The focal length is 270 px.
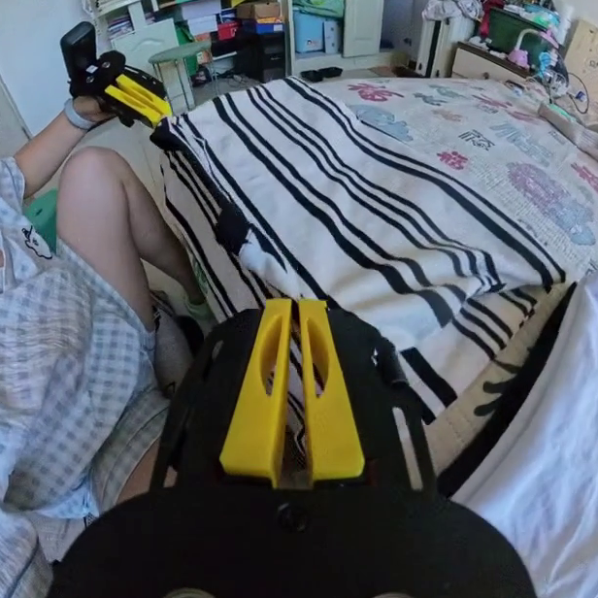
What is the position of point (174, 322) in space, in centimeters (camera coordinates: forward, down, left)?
(59.1, 5.4, 28.9)

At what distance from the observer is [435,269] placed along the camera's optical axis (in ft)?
0.738

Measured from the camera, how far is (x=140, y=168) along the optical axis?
1171 millimetres

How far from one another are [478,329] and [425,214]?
13.8 centimetres

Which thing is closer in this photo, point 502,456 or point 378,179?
point 502,456

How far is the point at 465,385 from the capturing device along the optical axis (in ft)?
0.610

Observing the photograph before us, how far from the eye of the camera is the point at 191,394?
74mm

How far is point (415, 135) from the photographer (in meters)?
0.377

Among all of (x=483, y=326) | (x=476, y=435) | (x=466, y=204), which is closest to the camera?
(x=476, y=435)

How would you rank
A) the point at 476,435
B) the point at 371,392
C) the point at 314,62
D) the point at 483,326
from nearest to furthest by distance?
the point at 371,392 → the point at 476,435 → the point at 483,326 → the point at 314,62

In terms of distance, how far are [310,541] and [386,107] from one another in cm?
59.5

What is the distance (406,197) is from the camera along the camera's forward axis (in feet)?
0.951

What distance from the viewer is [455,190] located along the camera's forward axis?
30.3 centimetres

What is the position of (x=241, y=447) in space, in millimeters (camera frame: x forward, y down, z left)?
(61, 37, 14)

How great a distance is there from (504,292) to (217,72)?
8.398 ft

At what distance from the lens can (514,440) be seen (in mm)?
131

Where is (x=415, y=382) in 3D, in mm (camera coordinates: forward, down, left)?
(190, 63, -88)

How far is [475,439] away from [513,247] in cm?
22.2

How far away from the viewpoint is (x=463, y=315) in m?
0.219

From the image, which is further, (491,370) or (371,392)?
(491,370)

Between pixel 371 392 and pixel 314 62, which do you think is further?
pixel 314 62

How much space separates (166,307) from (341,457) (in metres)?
0.673

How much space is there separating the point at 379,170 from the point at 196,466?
0.358 m
